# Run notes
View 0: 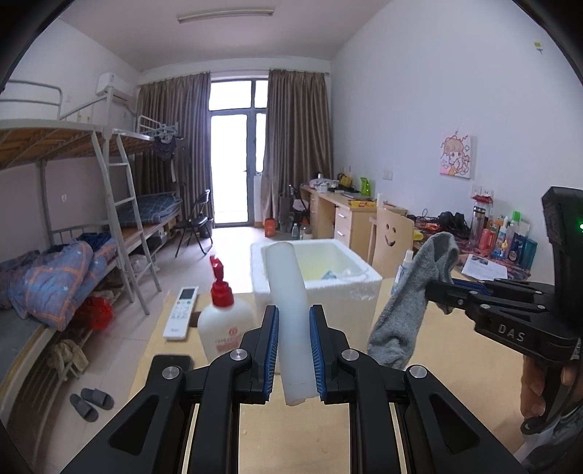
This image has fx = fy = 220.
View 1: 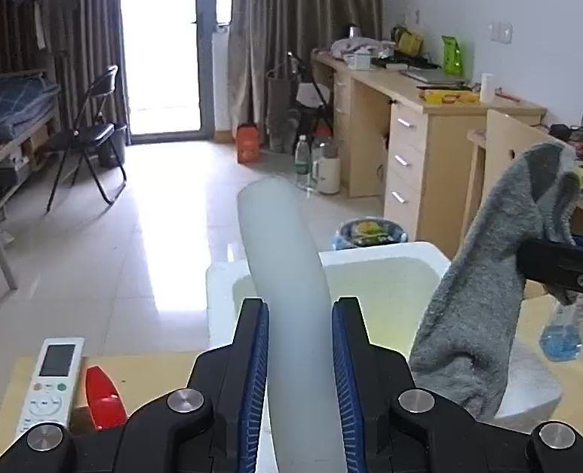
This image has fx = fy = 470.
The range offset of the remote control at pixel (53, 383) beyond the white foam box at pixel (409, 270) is 5.1 cm.
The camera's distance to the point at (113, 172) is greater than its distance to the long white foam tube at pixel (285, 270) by 287.2 cm.
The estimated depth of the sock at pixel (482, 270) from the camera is 18.9 cm.
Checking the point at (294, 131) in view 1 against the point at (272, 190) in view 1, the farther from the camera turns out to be the point at (294, 131) in view 1.
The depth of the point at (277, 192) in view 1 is 15.8 cm.
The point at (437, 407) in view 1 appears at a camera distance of 8.0 cm.
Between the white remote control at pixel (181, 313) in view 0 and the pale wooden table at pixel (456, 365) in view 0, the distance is 56.0 cm.
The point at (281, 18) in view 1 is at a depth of 317.8 cm.
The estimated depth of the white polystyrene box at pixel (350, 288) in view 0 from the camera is 28.3 cm.
